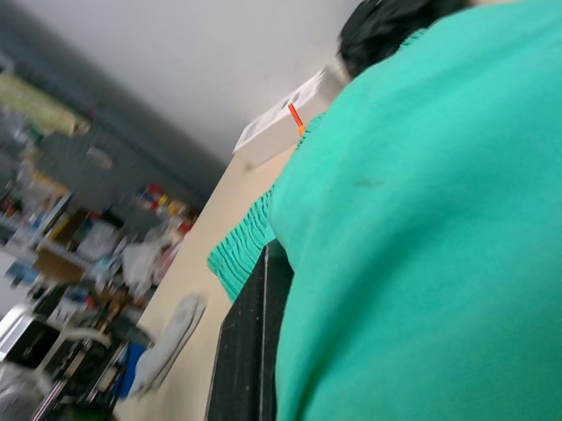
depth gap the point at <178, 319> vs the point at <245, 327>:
51.7 cm.
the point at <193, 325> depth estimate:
57.0 cm.
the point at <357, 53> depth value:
58.3 cm.
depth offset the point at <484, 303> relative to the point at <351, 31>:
-54.6 cm.
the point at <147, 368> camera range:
55.6 cm.
